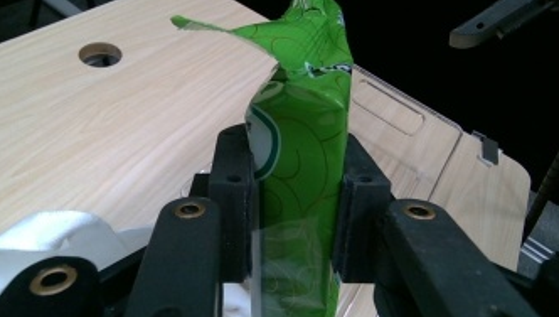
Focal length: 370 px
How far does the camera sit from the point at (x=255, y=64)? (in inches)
19.4 in
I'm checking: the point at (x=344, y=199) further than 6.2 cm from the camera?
yes
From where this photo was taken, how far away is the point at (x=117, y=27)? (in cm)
46.6 cm
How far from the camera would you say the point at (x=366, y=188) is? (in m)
0.083 m
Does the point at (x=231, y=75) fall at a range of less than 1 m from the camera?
yes
